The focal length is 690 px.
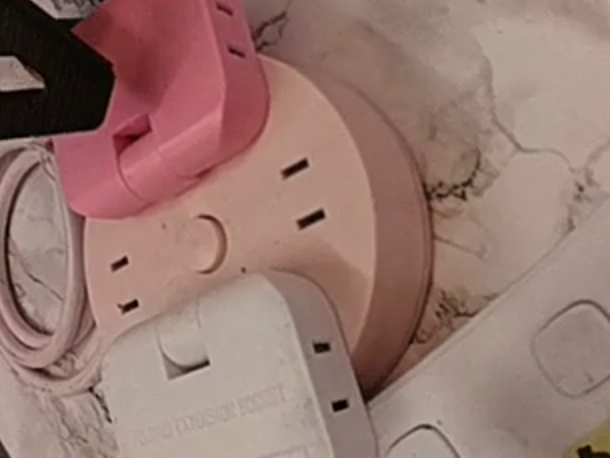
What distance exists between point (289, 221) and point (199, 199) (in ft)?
0.093

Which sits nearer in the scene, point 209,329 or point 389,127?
point 209,329

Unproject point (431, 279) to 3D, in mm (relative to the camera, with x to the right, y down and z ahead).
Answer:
(31, 13, 171)

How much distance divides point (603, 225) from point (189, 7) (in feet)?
0.351

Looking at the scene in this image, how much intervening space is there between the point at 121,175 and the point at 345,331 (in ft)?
0.225

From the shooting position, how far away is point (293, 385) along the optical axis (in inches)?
5.38

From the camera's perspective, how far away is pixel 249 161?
0.166m

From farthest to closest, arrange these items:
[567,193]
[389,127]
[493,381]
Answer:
1. [389,127]
2. [567,193]
3. [493,381]

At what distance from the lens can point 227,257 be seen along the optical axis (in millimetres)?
168

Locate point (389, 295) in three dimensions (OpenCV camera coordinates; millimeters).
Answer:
(19, 15, 152)

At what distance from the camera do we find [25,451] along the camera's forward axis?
0.892 feet

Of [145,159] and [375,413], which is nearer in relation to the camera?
[375,413]

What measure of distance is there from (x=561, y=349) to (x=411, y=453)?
4.0cm

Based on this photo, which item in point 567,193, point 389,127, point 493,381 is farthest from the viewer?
point 389,127

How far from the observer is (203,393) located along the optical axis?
0.492 ft

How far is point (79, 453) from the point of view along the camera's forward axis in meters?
0.249

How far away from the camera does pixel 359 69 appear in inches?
7.26

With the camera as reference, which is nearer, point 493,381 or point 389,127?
point 493,381

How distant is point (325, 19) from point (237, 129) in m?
0.054

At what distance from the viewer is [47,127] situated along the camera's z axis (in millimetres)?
149

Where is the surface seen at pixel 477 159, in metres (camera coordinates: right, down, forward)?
(0.042, -0.017, 0.165)

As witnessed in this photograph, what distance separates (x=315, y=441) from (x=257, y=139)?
0.236ft

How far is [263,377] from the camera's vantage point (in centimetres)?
14.1
